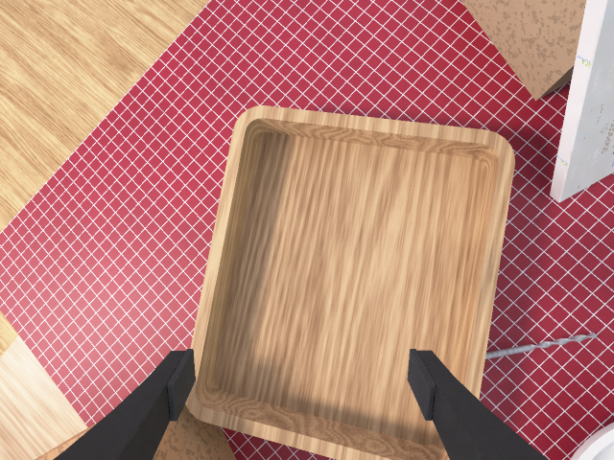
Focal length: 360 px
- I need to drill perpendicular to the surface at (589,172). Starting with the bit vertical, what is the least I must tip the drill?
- 59°
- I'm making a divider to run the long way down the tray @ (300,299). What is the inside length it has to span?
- 16.7cm
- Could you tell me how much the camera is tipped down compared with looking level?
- 79°
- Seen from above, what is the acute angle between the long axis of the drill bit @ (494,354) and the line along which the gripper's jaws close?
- 14°
